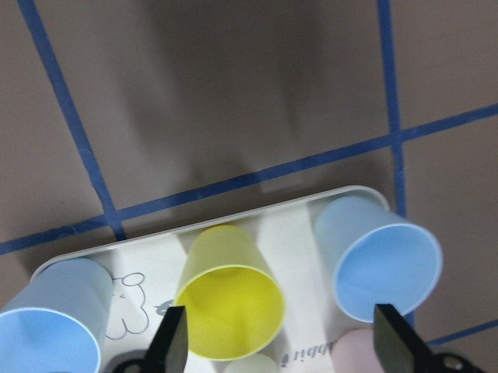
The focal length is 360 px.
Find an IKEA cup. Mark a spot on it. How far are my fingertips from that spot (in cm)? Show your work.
Where the fingertips would meet: pixel (279, 317), depth ≈ 16.0 cm
IKEA cup: pixel (230, 311), depth ≈ 27.6 cm
Ahead = object depth − fingertip depth = 27.6 − 16.0 = 11.6 cm
Right of the fingertips ≈ -2.8 cm
Down from the fingertips ≈ 3.7 cm
Total distance = √(ahead² + right² + down²) = √(11.6² + (-2.8)² + 3.7²) = 12.5 cm
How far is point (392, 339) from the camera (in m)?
0.128
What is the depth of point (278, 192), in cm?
30.3
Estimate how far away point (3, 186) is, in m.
0.270
